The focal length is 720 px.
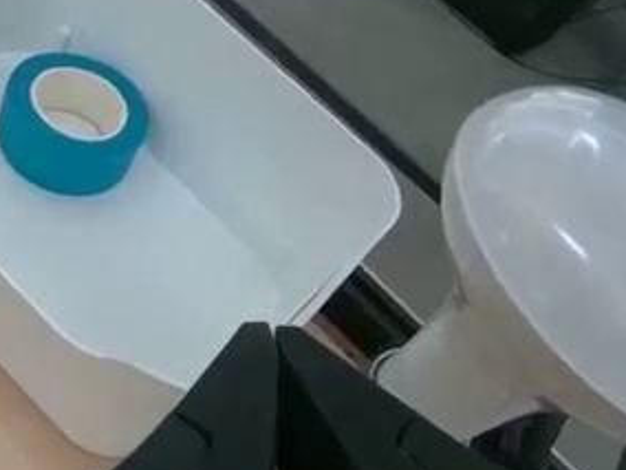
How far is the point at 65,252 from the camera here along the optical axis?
282 millimetres

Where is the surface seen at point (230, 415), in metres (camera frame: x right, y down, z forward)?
(-0.009, 0.019, 0.074)

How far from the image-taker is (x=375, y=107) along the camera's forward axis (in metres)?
2.050

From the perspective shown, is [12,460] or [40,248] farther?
[40,248]

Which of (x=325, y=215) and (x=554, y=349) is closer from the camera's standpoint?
(x=554, y=349)

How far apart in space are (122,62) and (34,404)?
0.157 metres

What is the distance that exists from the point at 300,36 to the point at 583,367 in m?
2.040

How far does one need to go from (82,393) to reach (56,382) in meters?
0.012

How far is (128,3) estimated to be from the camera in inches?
11.76

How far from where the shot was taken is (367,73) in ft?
6.989

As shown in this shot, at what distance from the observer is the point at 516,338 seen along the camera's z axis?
0.143m

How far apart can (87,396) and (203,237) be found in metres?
0.119

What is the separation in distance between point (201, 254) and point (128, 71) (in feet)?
0.293

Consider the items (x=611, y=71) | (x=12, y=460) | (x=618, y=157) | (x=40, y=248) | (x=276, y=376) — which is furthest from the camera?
(x=611, y=71)

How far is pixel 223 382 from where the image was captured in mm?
82

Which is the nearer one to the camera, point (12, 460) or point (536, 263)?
point (536, 263)

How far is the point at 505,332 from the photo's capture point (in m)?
0.145

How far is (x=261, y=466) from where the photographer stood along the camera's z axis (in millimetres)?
65

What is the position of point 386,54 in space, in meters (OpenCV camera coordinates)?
(0.215, -0.554, 2.255)

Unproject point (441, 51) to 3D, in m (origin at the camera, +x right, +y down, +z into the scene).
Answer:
(0.409, -0.599, 2.434)

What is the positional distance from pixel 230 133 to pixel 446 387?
0.152 metres

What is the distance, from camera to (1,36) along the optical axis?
311 millimetres

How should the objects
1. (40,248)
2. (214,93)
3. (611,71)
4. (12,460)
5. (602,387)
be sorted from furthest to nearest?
(611,71) > (214,93) > (40,248) > (12,460) > (602,387)
